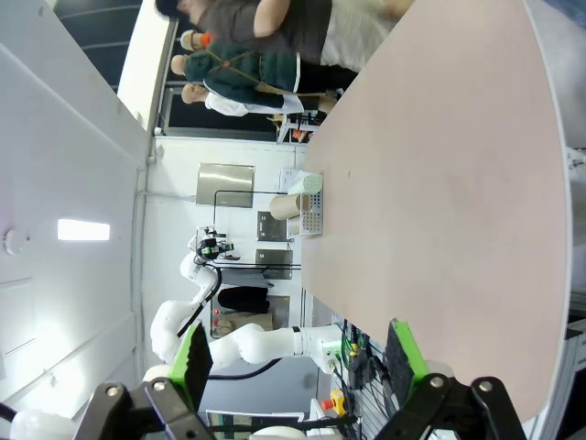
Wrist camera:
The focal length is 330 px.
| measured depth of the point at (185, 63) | 197 cm |
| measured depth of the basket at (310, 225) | 113 cm |
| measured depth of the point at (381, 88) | 62 cm |
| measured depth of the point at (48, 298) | 196 cm |
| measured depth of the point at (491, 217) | 32 cm |
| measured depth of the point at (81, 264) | 253 cm |
